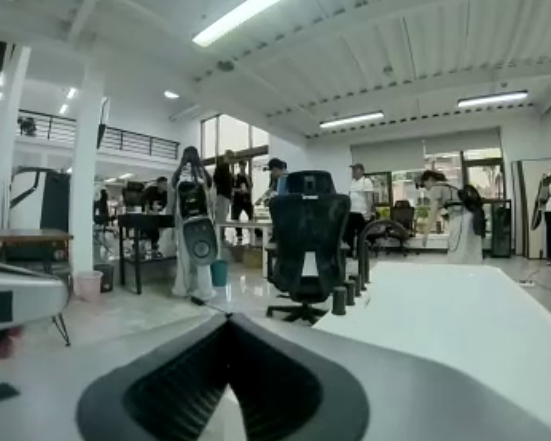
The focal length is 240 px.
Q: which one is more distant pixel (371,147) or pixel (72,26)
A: pixel (371,147)
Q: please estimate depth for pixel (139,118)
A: 6.66 m
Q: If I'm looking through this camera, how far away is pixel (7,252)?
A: 1.55 m
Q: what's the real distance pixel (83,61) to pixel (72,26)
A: 0.52 m
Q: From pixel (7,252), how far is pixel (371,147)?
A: 6.44 m
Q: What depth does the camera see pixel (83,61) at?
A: 1.85 m
